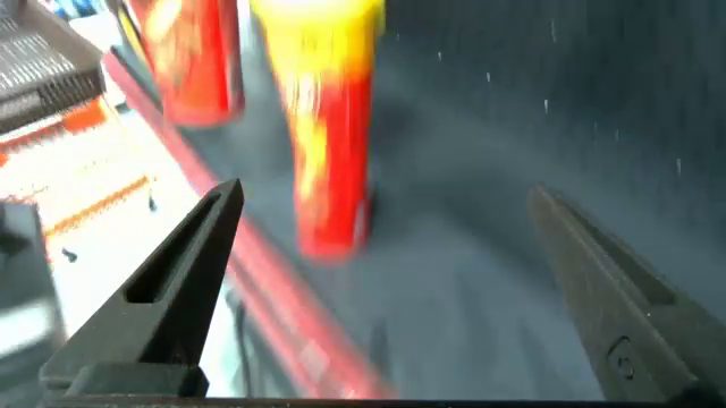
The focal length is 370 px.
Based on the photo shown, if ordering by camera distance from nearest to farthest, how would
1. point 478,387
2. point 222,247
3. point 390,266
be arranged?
point 222,247 → point 478,387 → point 390,266

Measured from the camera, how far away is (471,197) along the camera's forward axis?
0.374 metres

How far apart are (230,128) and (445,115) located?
10.49 inches

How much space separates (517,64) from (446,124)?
0.103m

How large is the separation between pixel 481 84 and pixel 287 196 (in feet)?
0.834

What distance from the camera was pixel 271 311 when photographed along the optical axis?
0.998 ft

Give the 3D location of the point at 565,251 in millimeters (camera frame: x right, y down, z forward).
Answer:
(56, 13, 101)

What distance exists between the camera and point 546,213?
111mm

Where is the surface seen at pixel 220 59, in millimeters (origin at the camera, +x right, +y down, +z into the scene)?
(-110, -112, 287)

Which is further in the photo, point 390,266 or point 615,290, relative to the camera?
point 390,266

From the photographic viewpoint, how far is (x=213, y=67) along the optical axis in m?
0.288

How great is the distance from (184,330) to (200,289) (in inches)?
0.44

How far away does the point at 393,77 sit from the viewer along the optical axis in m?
0.518

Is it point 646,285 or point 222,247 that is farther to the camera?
point 222,247

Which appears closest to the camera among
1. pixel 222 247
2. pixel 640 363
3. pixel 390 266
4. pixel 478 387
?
pixel 640 363

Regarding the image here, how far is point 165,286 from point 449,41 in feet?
1.420

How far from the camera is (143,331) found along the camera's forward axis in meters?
0.069

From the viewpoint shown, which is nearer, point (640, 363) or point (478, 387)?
point (640, 363)

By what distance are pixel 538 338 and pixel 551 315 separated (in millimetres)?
24

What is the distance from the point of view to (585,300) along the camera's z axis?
0.302ft

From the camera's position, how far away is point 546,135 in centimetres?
39.6

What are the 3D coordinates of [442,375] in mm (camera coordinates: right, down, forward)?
(58, 123, 262)

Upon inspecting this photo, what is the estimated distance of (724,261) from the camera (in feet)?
1.034
